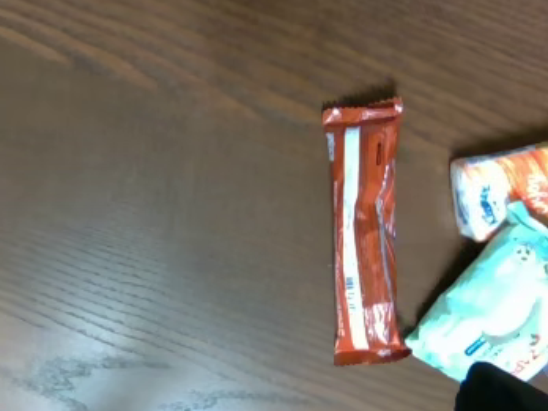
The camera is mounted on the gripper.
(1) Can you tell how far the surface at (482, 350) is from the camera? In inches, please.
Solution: 13.9 inches
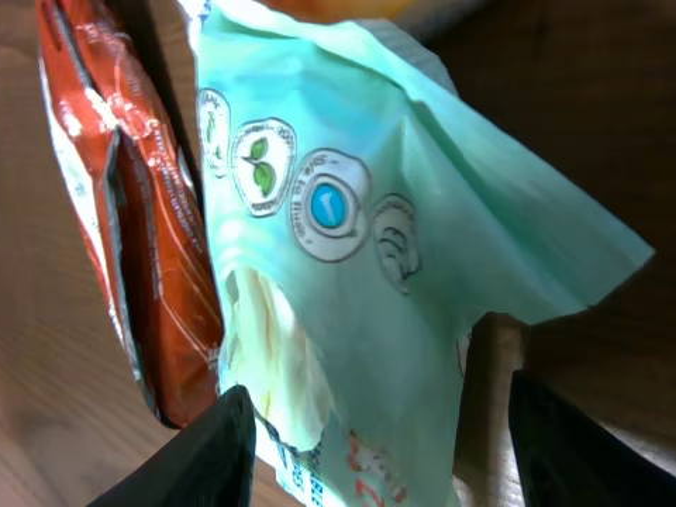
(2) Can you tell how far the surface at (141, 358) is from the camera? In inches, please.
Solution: 5.7 inches
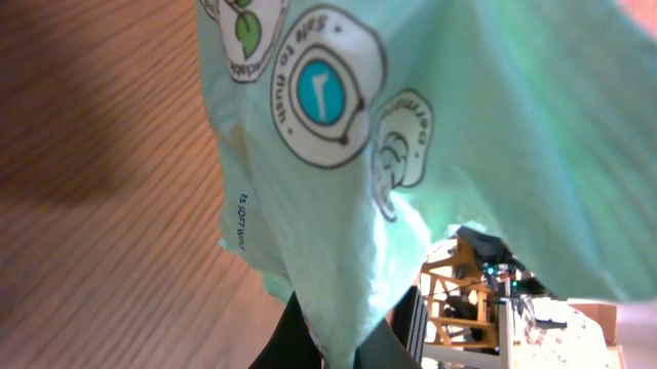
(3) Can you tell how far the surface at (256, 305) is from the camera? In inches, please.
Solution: 7.6 inches
